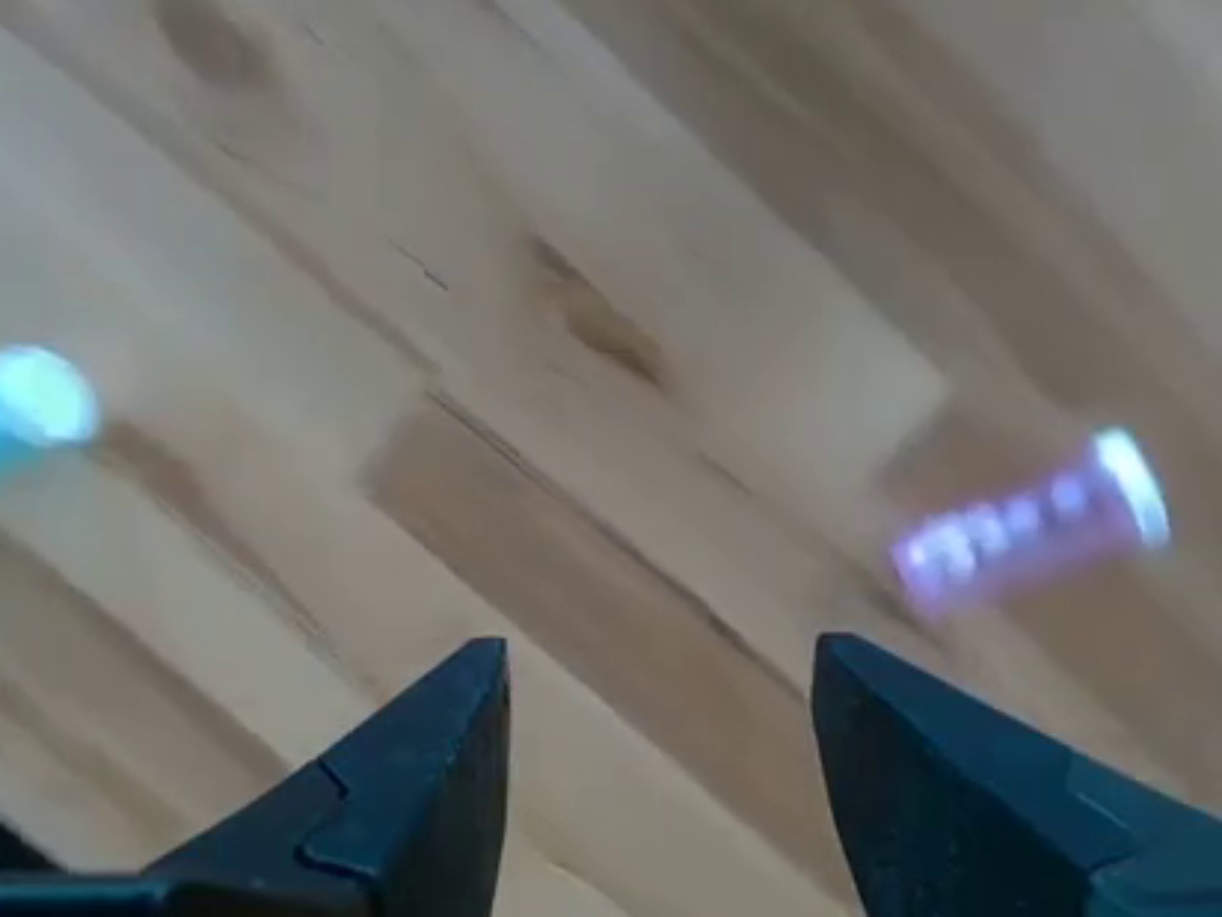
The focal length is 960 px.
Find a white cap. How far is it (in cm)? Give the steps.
Location: (43, 402)
Edges: (8, 429), (71, 366)
Apparent size = √((71 - 8)² + (429 - 366)²) = 89 px
Real size ≈ 2.4 cm
Distance = focal length · real size / apparent size = 960 · 2.4 / 89 = 25.9 cm
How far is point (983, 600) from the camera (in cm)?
26.8
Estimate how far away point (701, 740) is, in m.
0.29
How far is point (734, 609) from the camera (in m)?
0.28
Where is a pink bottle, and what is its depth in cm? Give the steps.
Location: (986, 550)
Edges: (912, 598), (1151, 478)
Apparent size = √((1151 - 912)² + (598 - 478)²) = 267 px
Real size ≈ 6.7 cm
Distance = focal length · real size / apparent size = 960 · 6.7 / 267 = 24.1 cm
